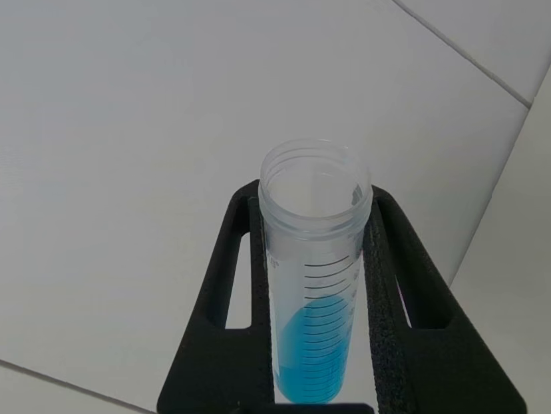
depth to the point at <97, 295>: 31.4 centimetres
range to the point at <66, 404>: 31.1 centimetres
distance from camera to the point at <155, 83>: 32.0 centimetres
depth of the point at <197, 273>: 33.7 centimetres
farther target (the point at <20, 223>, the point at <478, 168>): the point at <478, 168>
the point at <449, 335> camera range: 7.5 centimetres
